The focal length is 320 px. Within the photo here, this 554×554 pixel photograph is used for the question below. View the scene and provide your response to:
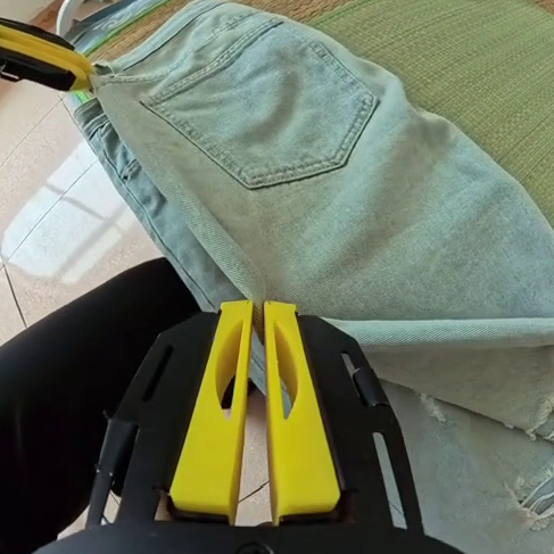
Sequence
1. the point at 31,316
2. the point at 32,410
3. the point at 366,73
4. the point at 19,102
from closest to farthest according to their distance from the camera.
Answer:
the point at 32,410, the point at 366,73, the point at 31,316, the point at 19,102

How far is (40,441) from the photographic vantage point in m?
0.21

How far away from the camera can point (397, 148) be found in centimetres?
24.9

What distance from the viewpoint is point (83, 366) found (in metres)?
0.25

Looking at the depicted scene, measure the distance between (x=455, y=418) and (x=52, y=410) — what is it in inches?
13.87

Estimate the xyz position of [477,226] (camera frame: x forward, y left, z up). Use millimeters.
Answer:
(226, -158, 43)

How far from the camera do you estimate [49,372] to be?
235 millimetres

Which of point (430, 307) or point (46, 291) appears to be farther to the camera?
point (46, 291)

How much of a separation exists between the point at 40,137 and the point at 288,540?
5.768ft

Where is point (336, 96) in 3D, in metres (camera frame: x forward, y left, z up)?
(0.283, -0.058, 0.175)

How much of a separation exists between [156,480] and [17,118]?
6.828ft

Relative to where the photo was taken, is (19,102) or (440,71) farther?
(19,102)

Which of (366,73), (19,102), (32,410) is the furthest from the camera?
(19,102)

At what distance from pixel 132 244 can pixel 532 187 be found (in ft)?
3.32

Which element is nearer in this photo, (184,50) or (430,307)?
(430,307)

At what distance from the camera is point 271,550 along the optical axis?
4.1 cm

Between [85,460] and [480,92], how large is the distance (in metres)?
0.59

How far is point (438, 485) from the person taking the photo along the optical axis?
0.699 ft

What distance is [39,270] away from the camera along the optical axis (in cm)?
100.3

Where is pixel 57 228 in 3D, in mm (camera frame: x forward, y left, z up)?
(1037, 825, 206)

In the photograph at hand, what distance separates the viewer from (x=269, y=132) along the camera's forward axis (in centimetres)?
28.6

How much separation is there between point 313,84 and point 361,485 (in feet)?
1.09

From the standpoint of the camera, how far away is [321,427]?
2.82 inches
